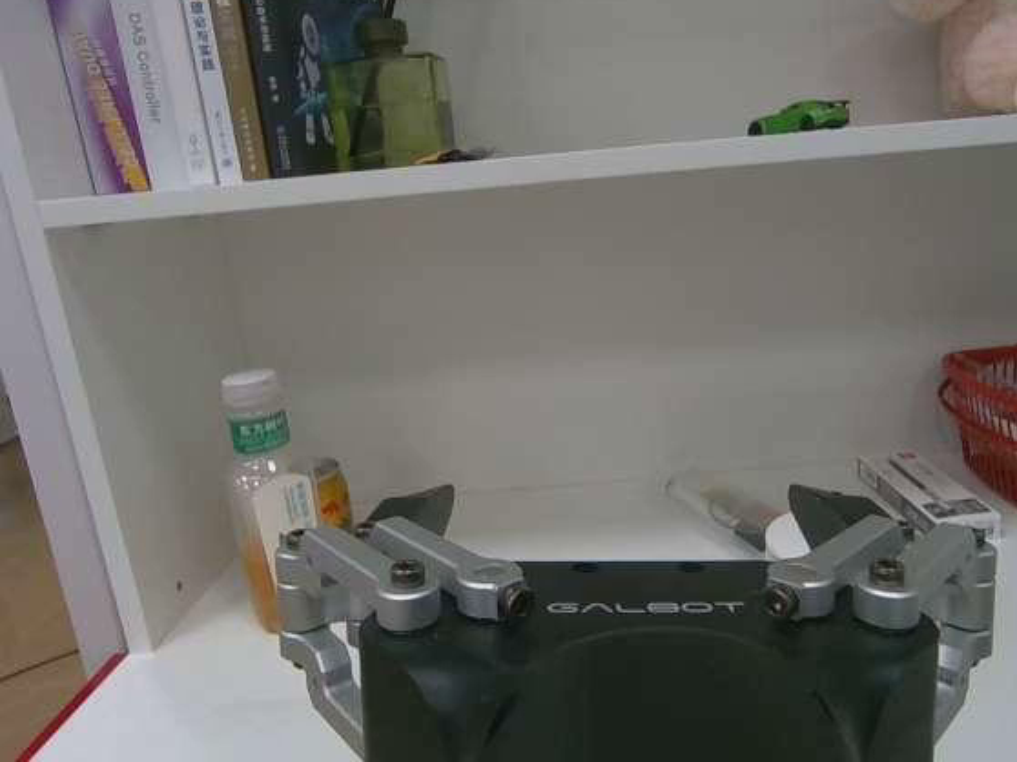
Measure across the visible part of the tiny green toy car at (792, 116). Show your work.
True size ~ 7.2 cm
Edge pixels: (756, 120), (848, 112)
Size in pixels = sqrt((848 - 756)**2 + (120 - 112)**2) = 92 px
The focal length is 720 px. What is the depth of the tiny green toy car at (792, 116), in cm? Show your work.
Distance = focal length * true size / size in pixels = 720 * 7.2 / 92 = 56.3 cm
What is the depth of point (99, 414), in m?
0.514
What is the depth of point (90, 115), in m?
0.517
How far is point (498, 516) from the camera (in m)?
0.722
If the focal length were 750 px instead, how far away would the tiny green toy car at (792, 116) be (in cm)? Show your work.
Distance = focal length * true size / size in pixels = 750 * 7.2 / 92 = 58.7 cm
